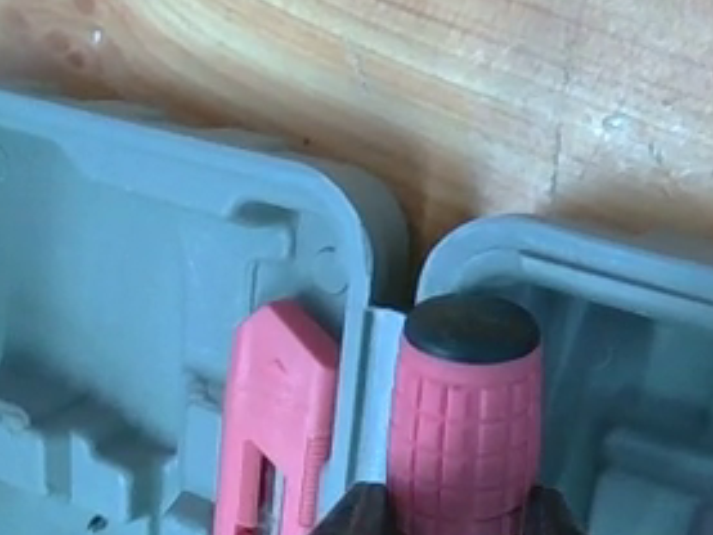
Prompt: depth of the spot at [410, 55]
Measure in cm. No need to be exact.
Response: 17

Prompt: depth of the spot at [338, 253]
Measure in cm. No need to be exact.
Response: 16

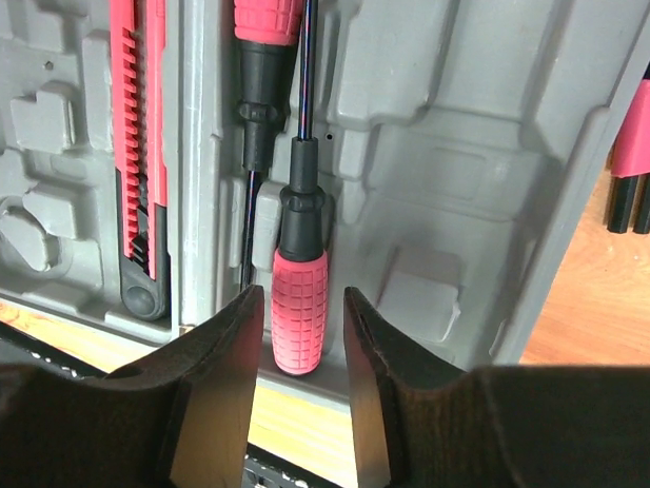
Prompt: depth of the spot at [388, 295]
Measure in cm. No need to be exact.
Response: 15

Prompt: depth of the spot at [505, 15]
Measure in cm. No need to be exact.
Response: 12

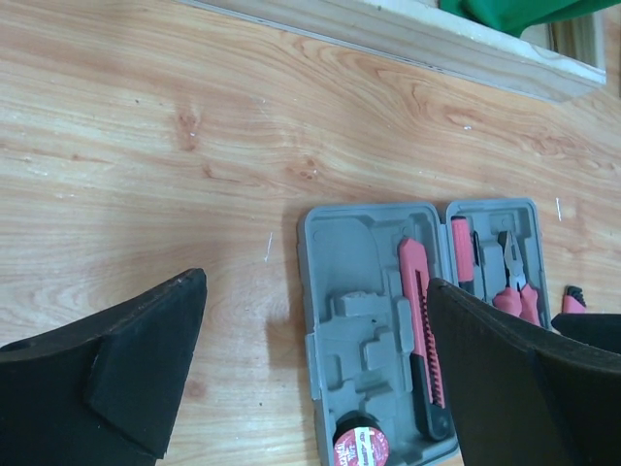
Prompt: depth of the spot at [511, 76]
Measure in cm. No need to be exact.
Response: 37

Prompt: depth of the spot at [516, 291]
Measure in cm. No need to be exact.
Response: 35

